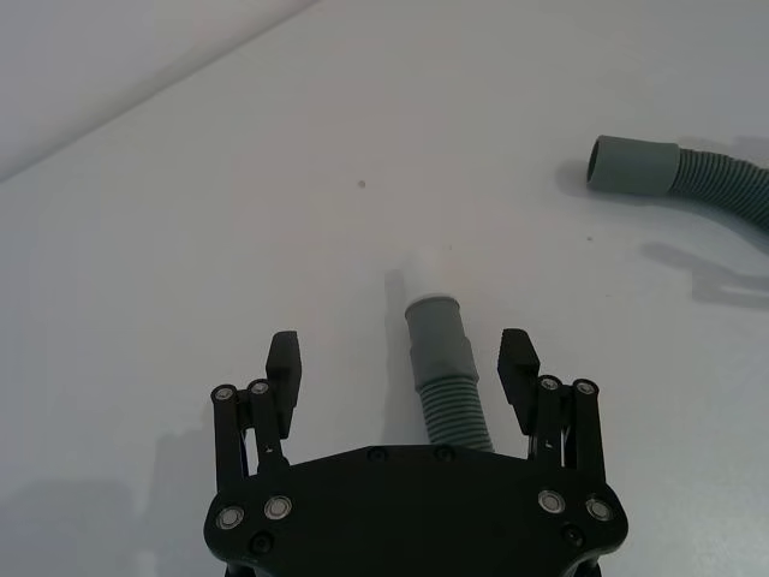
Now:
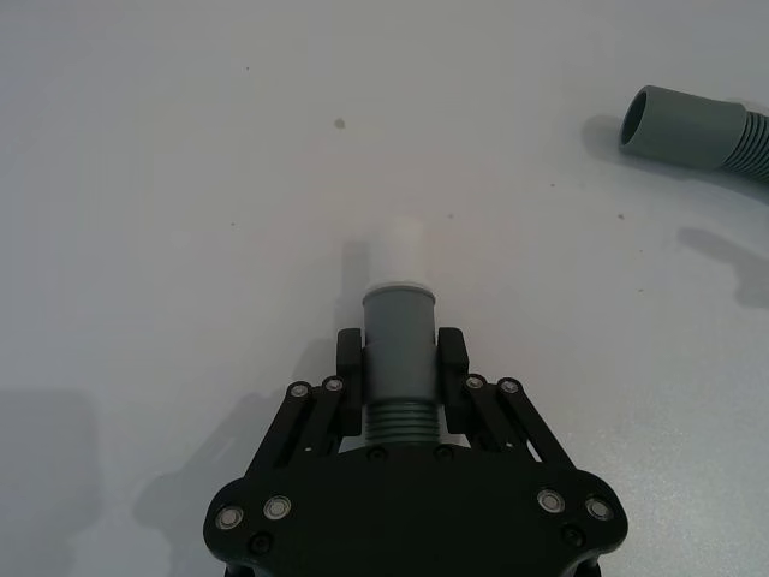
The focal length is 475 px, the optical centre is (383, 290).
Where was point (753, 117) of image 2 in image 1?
[686, 152]
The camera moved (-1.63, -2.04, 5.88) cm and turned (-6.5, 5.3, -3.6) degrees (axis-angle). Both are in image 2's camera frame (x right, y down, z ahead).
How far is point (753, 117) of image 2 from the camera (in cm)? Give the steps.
Match in image 1: (686, 152)
Lens distortion: small
Without the rotation = (686, 152) rotated by (6.5, -5.3, 3.6) degrees = (647, 119)
Disparity in x = 647 − 753 = -106 px
Pixels from centre = 647 − 383 = 264 px
Depth = (focal length × move right − pixels from centre × move ahead) / disparity = (475 × (-1.63) − 264 × 5.88) / (-106) = (-774.25 − 1552.32) / (-106) = -2326.57 / (-106) = 21.9 cm
